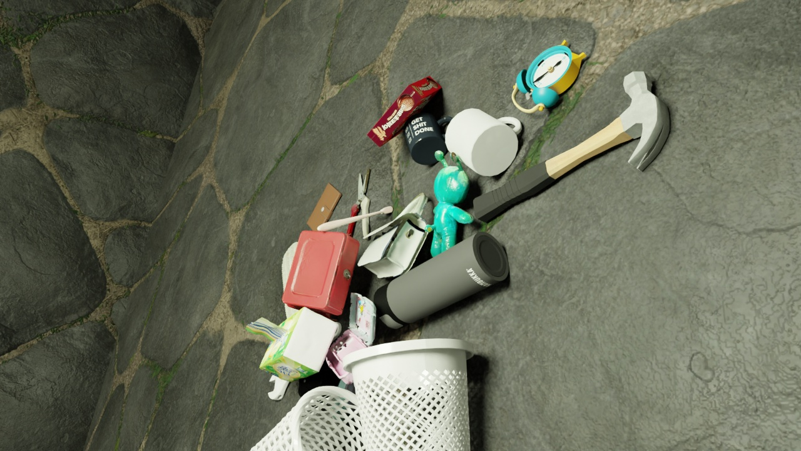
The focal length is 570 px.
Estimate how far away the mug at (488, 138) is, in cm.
98.1
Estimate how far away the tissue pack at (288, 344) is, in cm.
112.0
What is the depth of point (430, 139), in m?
1.094
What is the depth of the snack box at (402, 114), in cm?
117.7
